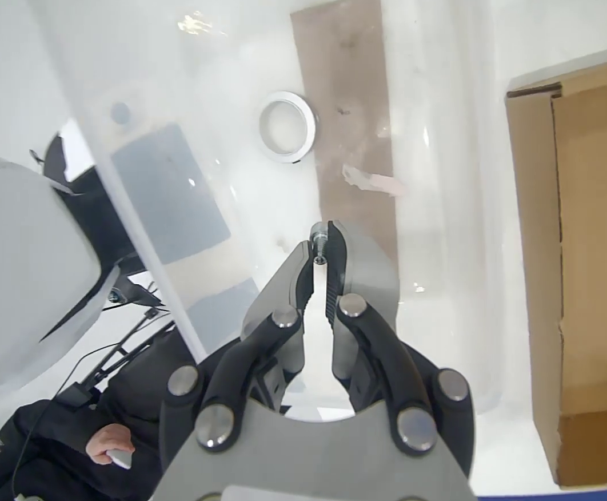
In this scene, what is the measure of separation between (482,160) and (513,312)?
5.28 inches

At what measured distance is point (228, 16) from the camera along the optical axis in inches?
7.17

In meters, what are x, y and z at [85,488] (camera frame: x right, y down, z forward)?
(-0.607, 0.662, 0.719)

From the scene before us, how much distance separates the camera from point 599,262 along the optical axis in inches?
7.28

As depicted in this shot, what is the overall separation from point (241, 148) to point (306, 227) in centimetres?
8.5

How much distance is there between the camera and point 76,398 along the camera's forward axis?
749mm

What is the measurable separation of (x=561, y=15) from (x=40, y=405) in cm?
126.1

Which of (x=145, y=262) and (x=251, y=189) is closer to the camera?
(x=145, y=262)

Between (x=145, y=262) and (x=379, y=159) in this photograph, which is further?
(x=379, y=159)

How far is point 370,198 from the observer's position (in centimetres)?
21.3

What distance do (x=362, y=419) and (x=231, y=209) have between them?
0.713ft

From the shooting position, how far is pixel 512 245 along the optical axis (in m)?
0.202

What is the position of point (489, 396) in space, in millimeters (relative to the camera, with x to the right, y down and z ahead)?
(190, 148, 270)

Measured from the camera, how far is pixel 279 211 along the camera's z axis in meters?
0.239

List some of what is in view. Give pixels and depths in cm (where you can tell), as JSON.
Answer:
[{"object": "brown cardboard strip", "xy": [344, 64], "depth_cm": 17.9}, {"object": "white ring", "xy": [286, 122]}, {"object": "small metal screw", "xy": [320, 236], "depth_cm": 12.7}]

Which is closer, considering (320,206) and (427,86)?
(427,86)

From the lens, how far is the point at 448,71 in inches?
6.53

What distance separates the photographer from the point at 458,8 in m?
0.150
